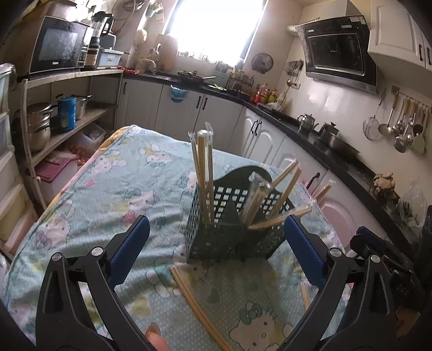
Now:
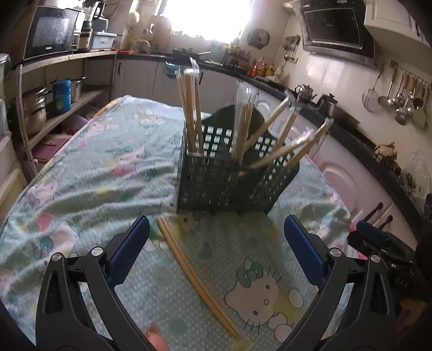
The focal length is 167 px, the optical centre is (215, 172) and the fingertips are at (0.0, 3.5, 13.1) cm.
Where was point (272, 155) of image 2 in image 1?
[277, 218]
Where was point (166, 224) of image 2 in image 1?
[178, 273]
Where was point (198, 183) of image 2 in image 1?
[208, 241]
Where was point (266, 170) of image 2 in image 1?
[270, 229]
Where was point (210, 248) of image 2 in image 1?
[218, 294]
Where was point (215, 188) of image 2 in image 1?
[223, 244]
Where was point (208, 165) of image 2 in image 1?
[219, 229]
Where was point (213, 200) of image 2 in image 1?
[220, 250]
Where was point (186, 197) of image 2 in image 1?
[196, 250]
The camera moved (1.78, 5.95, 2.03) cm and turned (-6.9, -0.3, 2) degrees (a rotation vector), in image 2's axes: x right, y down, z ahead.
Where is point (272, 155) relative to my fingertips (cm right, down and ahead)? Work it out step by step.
Same point in image 1: (277, 218)
Lens distortion: too large to triangulate
Depth ≈ 21.2 cm
Right of the camera ≈ 7.6 cm
Down from the camera ≈ -2.2 cm
From the fingertips = (right, down, depth) − fingertips = (7.6, -2.2, 21.2) − (0.0, 3.5, 13.1) = (7.6, -5.7, 8.1) cm
Is that point where the fingertips would close? no
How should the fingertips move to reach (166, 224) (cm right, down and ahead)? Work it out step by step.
Same point in image 1: (178, 273)
Lens distortion: too large to triangulate
Depth ≈ 22.1 cm
Right of the camera ≈ -6.9 cm
Down from the camera ≈ 7.4 cm
From the fingertips = (right, down, depth) − fingertips = (-6.9, 7.4, 22.1) − (0.0, 3.5, 13.1) = (-6.9, 3.9, 9.0) cm
Is that point where the fingertips would close? no
